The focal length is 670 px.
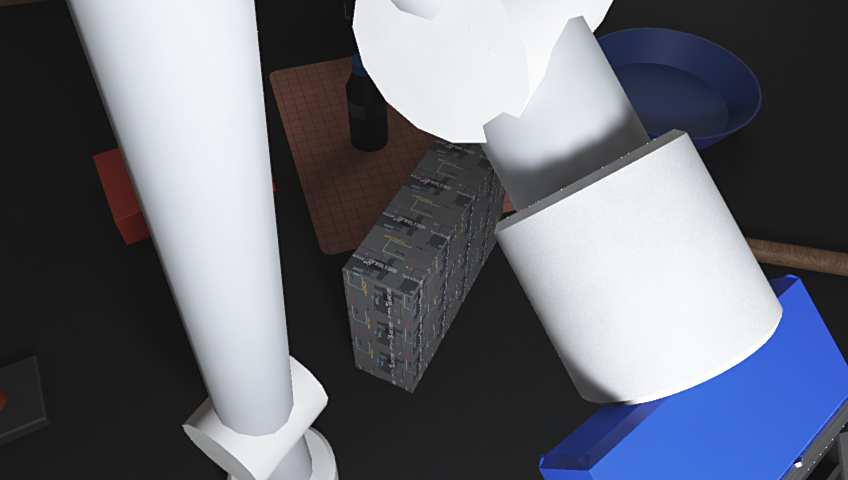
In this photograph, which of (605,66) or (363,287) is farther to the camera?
(363,287)

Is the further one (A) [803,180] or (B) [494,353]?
(A) [803,180]

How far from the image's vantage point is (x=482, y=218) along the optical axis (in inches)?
25.53

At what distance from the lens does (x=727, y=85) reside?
925mm

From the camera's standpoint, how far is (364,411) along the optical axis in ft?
2.06

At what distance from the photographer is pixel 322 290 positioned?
71.7cm

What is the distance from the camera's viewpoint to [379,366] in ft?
2.07

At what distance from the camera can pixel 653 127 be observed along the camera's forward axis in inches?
34.88

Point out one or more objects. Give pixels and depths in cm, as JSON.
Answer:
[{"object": "bottle", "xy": [365, 109], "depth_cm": 80.1}]

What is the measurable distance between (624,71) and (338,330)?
0.58 metres

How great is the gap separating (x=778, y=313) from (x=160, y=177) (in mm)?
209

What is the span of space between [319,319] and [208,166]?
482 mm

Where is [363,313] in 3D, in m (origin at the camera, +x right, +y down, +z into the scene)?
(-0.052, 0.063, 0.571)

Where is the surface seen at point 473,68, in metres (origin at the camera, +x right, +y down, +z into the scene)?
(0.016, -0.055, 0.215)

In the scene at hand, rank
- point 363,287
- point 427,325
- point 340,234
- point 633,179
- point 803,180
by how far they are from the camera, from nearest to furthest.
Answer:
point 633,179, point 363,287, point 427,325, point 340,234, point 803,180

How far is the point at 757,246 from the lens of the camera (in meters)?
0.73

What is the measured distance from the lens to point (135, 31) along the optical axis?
0.18 metres
